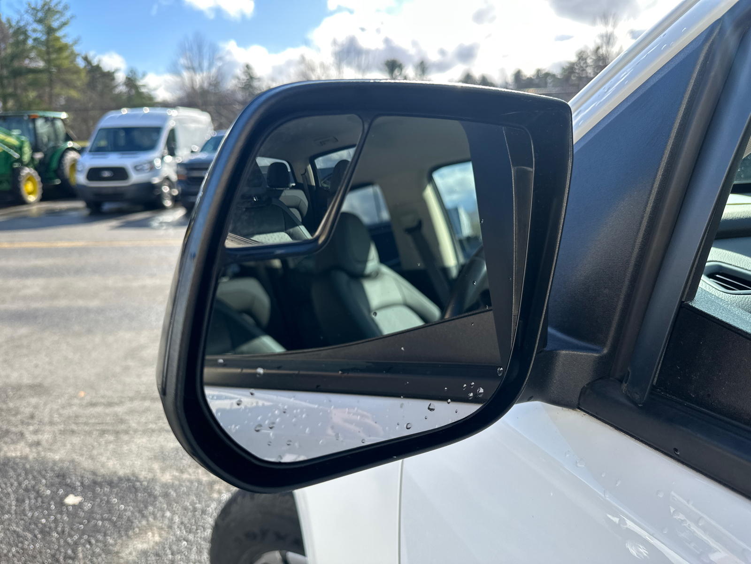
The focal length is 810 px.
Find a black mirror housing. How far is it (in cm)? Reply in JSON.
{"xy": [508, 260], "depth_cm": 49.3}
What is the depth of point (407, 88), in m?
0.446
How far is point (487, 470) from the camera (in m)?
0.473
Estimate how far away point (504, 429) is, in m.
0.477
